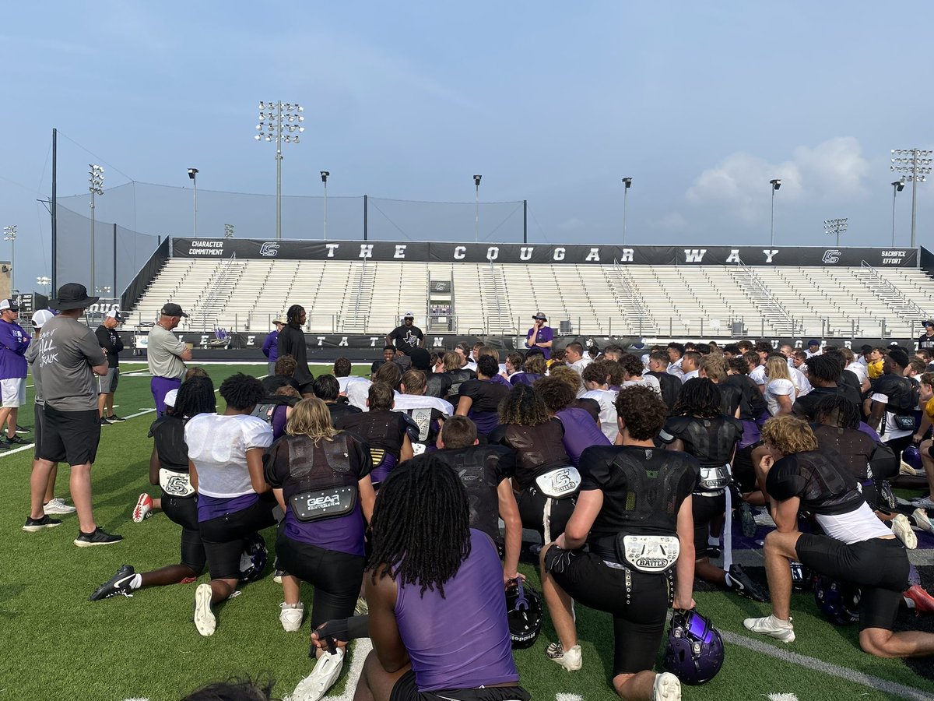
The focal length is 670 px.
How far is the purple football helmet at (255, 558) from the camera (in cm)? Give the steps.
Opposite edges: (257, 533), (251, 582)
Real span ~ 36.1 cm
Span in pixels = sqrt((257 - 251)**2 + (582 - 533)**2) = 49 px
Depth = focal length * real span / span in pixels = 670 * 36.1 / 49 = 493.6 cm
